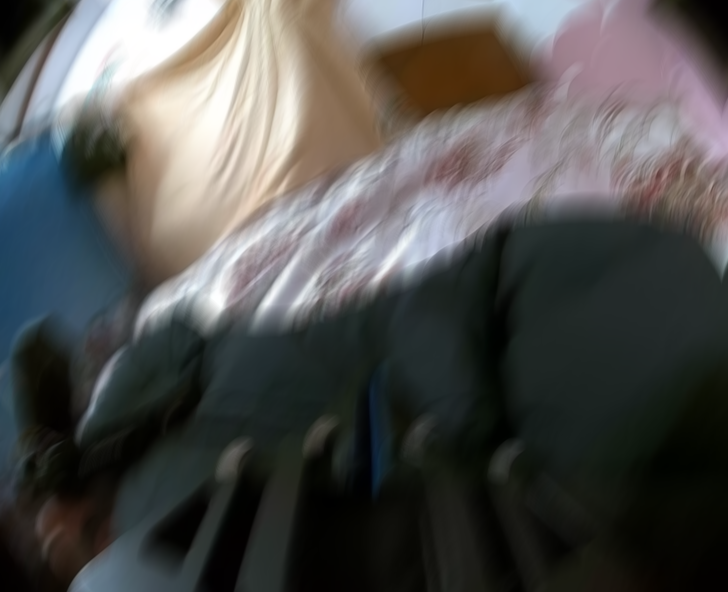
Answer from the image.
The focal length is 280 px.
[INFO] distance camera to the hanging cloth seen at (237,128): 81.5 centimeters
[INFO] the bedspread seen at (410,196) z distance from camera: 35.3 centimeters
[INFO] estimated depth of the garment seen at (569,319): 11.2 centimeters
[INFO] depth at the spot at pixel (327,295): 25.9 centimeters
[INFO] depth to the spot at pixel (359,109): 96.3 centimeters
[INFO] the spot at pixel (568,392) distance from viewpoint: 9.6 centimeters
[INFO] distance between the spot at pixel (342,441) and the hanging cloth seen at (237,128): 113.3 centimeters
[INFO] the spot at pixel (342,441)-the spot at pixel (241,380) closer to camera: The spot at pixel (342,441)
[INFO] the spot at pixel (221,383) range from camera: 16.9 centimeters
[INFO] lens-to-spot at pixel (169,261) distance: 94.2 centimeters
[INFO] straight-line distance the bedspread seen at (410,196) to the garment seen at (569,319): 29.0 centimeters
